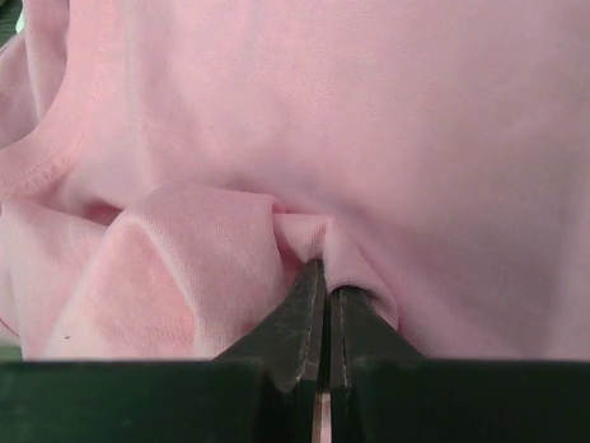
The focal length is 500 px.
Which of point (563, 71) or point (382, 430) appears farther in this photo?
point (563, 71)

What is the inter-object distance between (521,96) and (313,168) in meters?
0.063

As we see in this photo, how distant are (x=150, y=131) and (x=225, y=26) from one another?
51mm

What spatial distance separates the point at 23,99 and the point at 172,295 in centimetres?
14.5

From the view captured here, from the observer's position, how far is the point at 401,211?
0.137 m

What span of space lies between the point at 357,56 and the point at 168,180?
0.288 ft

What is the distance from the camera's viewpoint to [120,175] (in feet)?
0.699

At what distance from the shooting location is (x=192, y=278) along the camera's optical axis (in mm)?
130

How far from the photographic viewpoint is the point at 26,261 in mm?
190

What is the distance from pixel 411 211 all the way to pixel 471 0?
0.183 ft

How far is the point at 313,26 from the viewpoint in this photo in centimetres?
15.1

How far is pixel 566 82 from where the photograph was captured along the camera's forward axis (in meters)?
0.109

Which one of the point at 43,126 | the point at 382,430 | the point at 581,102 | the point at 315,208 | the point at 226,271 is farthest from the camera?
the point at 43,126

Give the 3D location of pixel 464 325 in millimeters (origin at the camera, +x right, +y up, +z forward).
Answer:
(45, -27, 128)

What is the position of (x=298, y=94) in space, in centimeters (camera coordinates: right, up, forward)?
(0.1, 3.9, 15.5)

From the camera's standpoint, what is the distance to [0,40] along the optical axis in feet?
0.879

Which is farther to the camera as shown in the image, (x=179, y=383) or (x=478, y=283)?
(x=478, y=283)

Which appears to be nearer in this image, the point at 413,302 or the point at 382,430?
the point at 382,430

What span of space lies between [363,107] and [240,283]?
6.0 centimetres

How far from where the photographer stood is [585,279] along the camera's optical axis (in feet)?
0.359

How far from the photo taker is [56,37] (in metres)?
0.217

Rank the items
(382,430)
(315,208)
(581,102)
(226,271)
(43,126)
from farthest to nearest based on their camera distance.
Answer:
1. (43,126)
2. (315,208)
3. (226,271)
4. (581,102)
5. (382,430)

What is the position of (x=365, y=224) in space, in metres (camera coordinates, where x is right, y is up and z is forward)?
(0.020, -0.001, 0.143)
